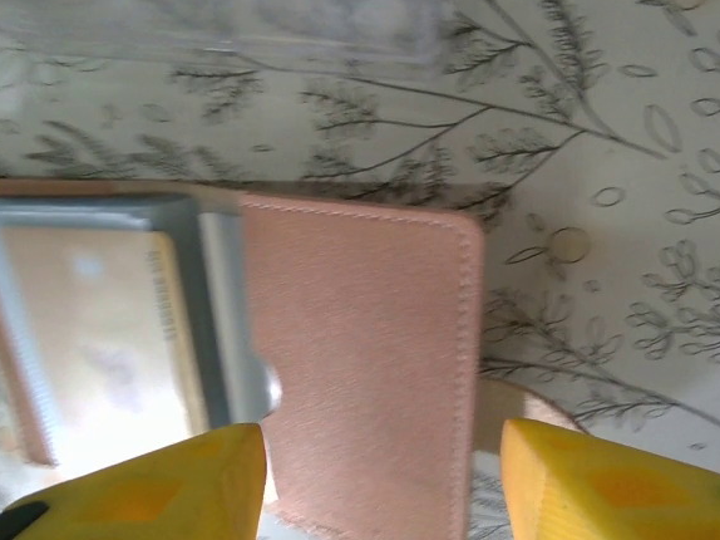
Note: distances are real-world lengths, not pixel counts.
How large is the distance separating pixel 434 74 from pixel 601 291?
6.4cm

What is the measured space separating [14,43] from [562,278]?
0.499 ft

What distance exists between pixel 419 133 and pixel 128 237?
0.250ft

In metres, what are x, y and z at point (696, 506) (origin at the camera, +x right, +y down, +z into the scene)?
(0.042, 0.029, 0.059)

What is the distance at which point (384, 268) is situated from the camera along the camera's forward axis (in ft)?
0.36

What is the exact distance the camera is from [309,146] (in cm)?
11.9

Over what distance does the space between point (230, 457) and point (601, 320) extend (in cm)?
9.0

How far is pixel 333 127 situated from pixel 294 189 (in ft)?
0.06

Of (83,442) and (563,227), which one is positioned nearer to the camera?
(563,227)

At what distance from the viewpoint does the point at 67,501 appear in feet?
0.22

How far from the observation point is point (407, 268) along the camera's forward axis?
0.11 metres

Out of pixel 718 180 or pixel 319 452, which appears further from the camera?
pixel 319 452

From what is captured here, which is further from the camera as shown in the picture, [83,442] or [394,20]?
[83,442]

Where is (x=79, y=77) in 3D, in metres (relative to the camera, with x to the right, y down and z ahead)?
(-0.073, -0.050, 0.127)

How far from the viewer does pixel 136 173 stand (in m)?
0.13

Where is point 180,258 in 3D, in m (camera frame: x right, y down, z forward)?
(-0.046, -0.003, 0.127)

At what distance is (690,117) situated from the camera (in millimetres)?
97

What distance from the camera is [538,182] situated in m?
0.11

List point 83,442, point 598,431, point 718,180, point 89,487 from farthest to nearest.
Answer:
point 83,442
point 598,431
point 718,180
point 89,487

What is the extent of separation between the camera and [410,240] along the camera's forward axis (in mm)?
106

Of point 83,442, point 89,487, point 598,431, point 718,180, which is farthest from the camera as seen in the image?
point 83,442

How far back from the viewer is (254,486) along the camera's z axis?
0.09 meters

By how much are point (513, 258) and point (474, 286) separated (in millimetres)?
18
